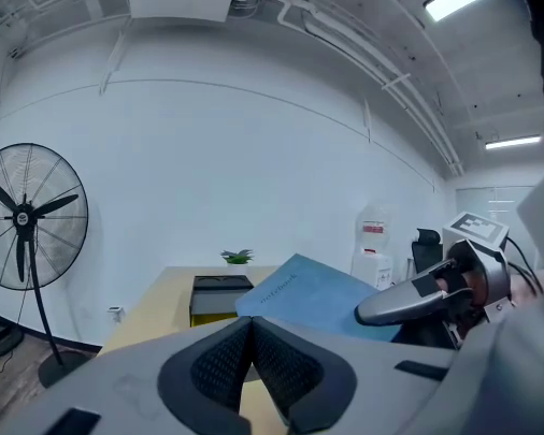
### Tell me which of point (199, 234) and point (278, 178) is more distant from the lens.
point (278, 178)

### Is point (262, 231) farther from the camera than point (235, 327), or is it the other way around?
point (262, 231)

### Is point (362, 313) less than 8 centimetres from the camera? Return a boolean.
false

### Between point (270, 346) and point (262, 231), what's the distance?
106.3 centimetres

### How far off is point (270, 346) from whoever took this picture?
7.2 centimetres

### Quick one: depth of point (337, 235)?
142.2 centimetres

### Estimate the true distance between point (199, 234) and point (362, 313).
99.3 centimetres

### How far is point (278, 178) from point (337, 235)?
72.1 centimetres

